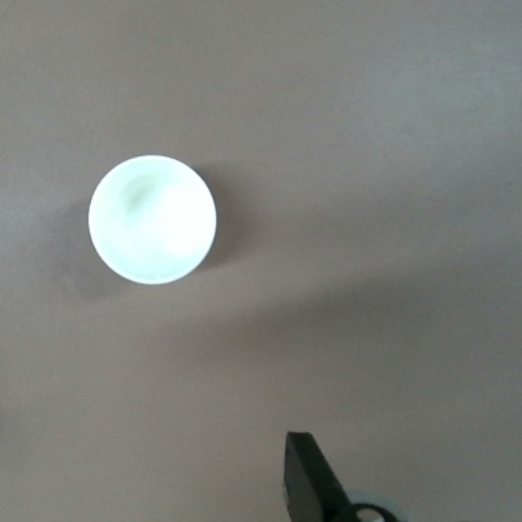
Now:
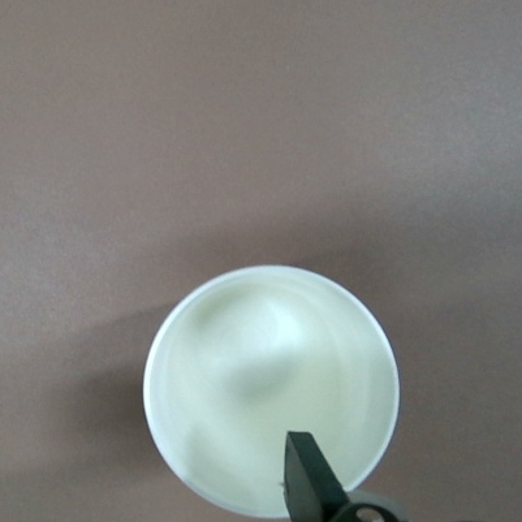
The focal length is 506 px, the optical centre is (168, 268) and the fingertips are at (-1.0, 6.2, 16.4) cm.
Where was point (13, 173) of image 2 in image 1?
[19, 108]
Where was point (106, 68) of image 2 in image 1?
[77, 41]
